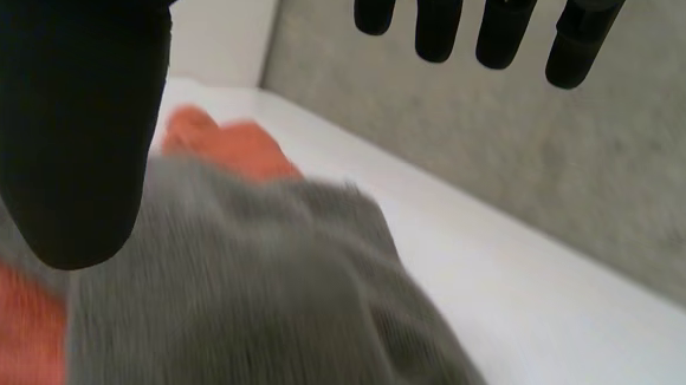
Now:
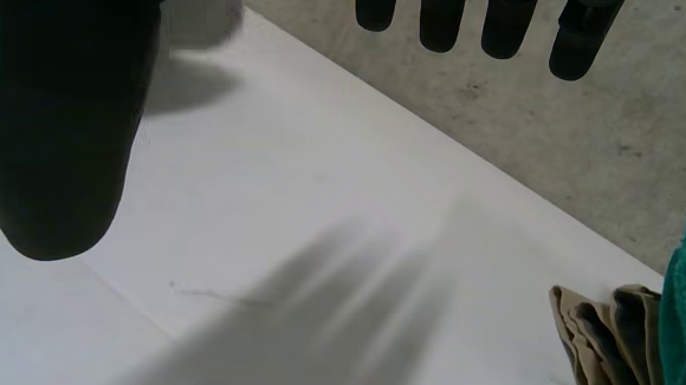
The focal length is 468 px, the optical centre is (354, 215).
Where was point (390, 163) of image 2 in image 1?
[619, 355]
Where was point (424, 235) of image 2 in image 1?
out of view
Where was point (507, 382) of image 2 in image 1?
out of view
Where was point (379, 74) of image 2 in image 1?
[558, 227]
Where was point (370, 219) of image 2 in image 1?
out of view
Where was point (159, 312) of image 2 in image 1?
out of view
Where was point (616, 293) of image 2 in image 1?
out of view
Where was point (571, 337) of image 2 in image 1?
out of view
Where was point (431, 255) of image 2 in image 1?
out of view
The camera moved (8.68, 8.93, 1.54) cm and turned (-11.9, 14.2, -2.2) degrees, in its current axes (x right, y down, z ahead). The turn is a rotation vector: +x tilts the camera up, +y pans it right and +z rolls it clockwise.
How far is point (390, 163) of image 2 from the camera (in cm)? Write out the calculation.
Same point in image 1: (619, 355)
Lens distortion: small
Without the rotation = (619, 355) rotated by (11.9, -14.2, 2.2) degrees = (472, 252)
Shift in y = 252 - 163 = 89 px
Pixels from centre = 252 - 215 = 37 px
Depth = (focal length * move down - pixels from centre * move ahead) / shift = (468 * 8.93 - 37 * 1.54) / 89 = (4179.24 - 56.98) / 89 = 4122.26 / 89 = 46.3 cm
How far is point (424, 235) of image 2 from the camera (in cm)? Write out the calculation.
Same point in image 1: out of view, so can't triangulate
Depth ≈ 36.5 cm
